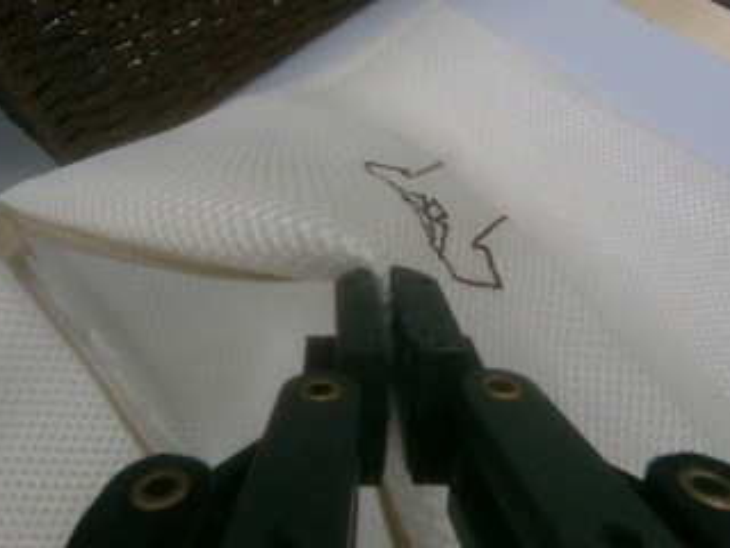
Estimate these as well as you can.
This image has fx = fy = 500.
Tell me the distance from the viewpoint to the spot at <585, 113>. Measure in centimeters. 29.0 centimeters
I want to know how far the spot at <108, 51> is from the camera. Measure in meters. 0.208 meters
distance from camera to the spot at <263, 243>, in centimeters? 11.0 centimeters
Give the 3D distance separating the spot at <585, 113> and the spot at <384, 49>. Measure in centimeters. 12.7 centimeters
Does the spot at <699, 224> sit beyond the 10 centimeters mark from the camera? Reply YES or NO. YES
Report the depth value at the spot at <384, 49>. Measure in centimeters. 31.6 centimeters
